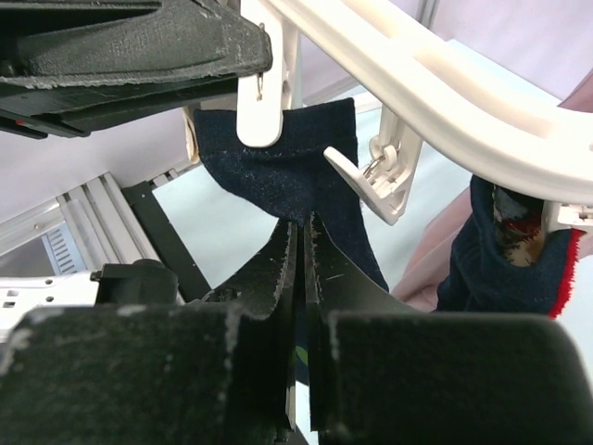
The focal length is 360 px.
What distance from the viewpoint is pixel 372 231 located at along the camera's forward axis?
0.578 metres

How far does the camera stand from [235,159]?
0.150 meters

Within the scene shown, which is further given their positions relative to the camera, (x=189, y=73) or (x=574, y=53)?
(x=574, y=53)

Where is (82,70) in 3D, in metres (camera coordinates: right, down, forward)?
(-0.075, -0.043, 0.127)

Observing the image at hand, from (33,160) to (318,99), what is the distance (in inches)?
18.65

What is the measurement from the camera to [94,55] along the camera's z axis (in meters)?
0.126

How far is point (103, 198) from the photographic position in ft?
1.961

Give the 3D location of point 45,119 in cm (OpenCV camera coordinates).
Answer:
(-9.5, -2.9, 13.7)

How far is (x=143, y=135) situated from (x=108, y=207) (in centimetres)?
12.8

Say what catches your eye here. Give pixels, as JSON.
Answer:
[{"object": "hanger", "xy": [435, 83]}, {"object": "white clip", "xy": [260, 97]}]

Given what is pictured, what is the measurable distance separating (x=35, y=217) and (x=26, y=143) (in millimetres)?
129

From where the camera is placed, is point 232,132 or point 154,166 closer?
point 232,132

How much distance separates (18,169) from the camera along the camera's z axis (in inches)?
20.38

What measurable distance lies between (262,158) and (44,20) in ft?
0.285

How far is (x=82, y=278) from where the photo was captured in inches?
14.09

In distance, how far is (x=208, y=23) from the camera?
0.121m

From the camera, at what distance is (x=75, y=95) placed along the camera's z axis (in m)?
0.133
